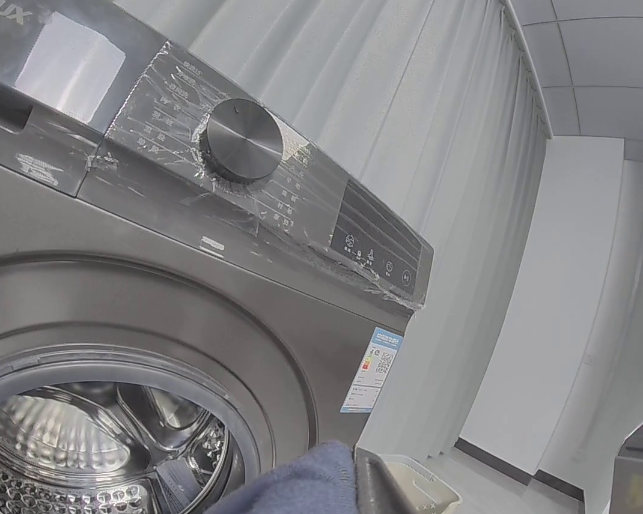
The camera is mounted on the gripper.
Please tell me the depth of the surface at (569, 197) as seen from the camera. 2178mm
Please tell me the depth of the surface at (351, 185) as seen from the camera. 302mm
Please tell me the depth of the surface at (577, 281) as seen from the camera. 1922mm
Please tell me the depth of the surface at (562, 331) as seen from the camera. 1860mm
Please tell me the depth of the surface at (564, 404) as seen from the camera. 1656mm
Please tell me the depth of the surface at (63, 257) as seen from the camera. 166mm
